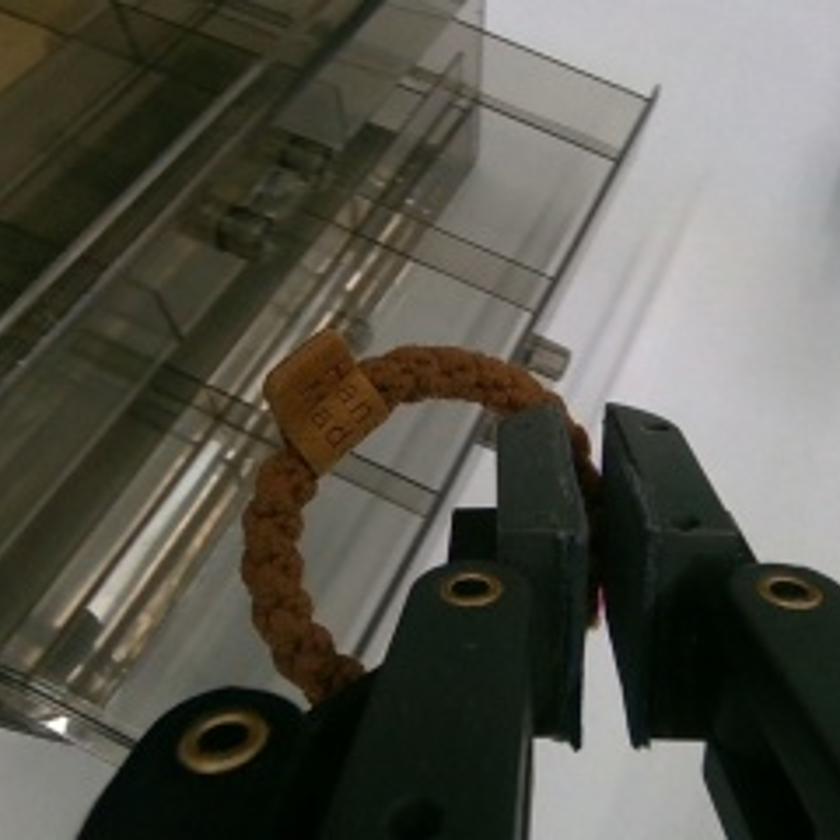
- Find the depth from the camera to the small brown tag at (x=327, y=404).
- 9.1 cm
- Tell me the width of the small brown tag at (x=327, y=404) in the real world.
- 1.2 cm
